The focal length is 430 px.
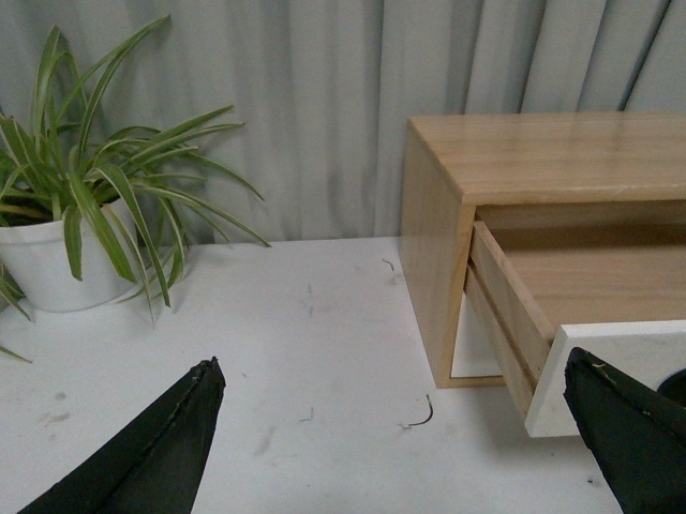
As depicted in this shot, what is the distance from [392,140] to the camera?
0.59 metres

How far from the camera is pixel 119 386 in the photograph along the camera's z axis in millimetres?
428

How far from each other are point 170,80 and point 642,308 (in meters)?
0.57

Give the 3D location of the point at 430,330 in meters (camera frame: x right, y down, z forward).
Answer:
(0.088, 0.068, 0.431)

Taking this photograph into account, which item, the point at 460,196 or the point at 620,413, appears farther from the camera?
the point at 460,196

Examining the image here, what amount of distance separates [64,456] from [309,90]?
0.47 metres

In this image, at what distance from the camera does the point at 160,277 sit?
1.581 feet

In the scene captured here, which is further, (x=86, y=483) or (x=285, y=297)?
(x=285, y=297)

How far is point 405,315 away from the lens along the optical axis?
516 mm

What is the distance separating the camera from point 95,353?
468 mm

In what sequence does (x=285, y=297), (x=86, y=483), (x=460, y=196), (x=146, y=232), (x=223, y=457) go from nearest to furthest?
(x=86, y=483)
(x=460, y=196)
(x=223, y=457)
(x=146, y=232)
(x=285, y=297)

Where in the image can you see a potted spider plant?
[65,245]

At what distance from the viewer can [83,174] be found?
1.721 ft

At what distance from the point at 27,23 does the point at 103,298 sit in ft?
1.10

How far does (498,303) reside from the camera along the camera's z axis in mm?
284

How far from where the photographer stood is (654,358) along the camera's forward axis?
19.9cm

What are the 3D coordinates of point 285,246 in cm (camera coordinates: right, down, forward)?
(-8.9, -2.5, 66.2)

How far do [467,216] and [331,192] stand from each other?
0.34m
